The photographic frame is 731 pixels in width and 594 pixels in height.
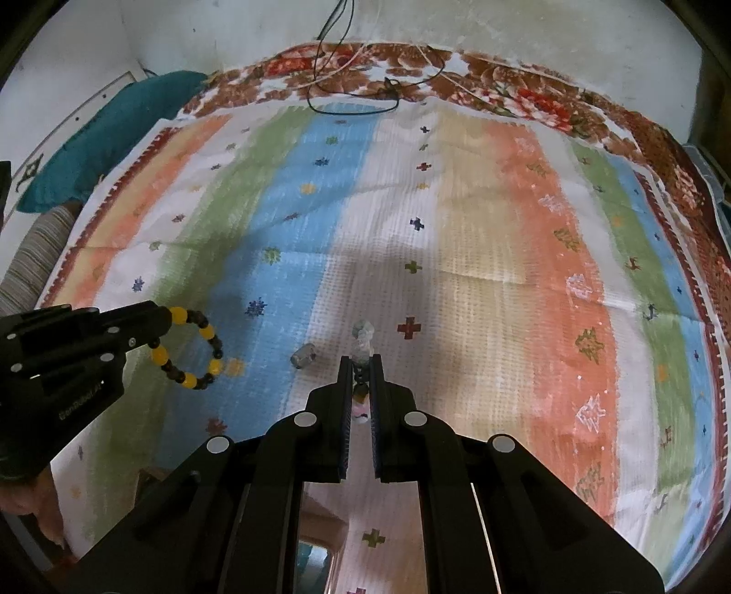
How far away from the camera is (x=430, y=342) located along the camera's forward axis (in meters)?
0.21

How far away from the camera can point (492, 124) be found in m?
0.40

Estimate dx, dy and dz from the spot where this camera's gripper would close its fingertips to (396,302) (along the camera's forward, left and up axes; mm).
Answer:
(106, -26, 34)

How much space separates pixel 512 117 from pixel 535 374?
0.51 metres

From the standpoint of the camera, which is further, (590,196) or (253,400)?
(590,196)

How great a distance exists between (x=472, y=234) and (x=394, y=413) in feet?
0.77

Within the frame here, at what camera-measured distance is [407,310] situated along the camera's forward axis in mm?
230

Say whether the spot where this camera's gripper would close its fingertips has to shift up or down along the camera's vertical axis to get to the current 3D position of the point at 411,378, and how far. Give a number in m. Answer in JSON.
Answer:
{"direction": "down", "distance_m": 0.023}

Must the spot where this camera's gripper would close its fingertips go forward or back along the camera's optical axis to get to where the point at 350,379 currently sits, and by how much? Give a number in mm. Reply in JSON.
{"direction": "back", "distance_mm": 26}

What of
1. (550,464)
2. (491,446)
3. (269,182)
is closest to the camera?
(491,446)

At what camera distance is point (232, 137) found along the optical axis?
415 millimetres

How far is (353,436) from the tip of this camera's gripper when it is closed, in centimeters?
8.3

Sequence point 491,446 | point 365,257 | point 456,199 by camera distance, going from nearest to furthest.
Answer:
point 491,446 → point 365,257 → point 456,199

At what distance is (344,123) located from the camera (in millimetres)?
403

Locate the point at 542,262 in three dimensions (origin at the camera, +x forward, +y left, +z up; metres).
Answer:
(0.249, -0.185, 0.038)

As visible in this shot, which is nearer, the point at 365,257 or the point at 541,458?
the point at 541,458

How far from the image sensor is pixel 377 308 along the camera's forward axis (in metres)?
0.23

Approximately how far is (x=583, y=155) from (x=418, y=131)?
13.52 inches

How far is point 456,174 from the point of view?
0.32 meters

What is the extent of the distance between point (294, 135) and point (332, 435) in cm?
45.4

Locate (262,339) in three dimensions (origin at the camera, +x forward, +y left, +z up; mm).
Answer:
(227, 87, -35)

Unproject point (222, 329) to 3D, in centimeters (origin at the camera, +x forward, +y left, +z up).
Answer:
(23.5, 13.0, -2.8)

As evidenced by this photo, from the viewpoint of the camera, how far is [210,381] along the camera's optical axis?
0.20m

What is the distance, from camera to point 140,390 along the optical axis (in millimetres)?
198

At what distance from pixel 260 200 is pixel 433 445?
332mm

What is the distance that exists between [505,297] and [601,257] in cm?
17.8

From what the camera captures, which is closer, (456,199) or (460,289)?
(460,289)
